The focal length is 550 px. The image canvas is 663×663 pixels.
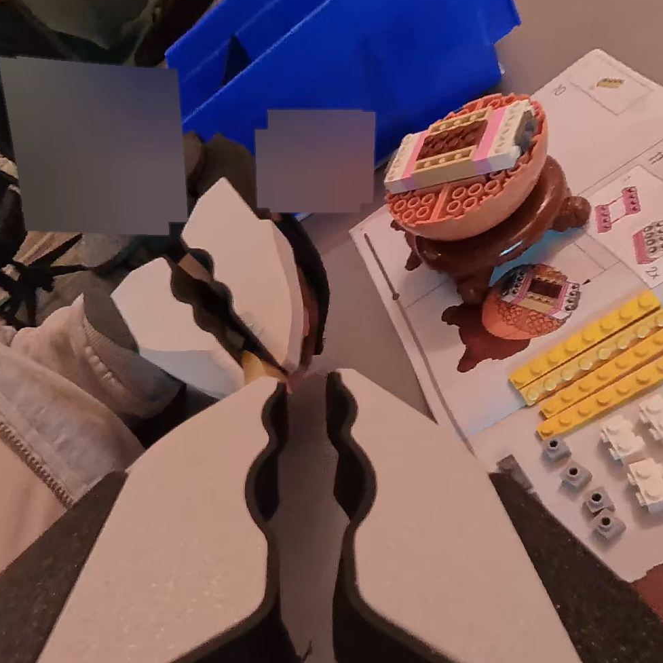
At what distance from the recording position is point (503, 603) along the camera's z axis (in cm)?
6.7

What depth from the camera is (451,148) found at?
271 mm

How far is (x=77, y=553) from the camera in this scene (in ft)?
0.240

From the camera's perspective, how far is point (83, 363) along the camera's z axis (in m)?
0.359

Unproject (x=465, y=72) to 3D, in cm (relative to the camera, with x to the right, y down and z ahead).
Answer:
(8.2, -15.5, 37.8)

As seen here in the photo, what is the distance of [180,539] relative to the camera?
7.6cm

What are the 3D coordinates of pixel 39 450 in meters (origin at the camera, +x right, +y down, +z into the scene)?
(-0.152, 0.063, 0.273)

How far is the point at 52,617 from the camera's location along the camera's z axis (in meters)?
0.064

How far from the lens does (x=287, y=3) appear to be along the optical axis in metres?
0.520

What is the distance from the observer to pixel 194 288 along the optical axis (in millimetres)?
211

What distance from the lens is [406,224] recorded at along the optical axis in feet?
0.919

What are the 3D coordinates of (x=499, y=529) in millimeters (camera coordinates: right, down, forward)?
(25, 30, 80)
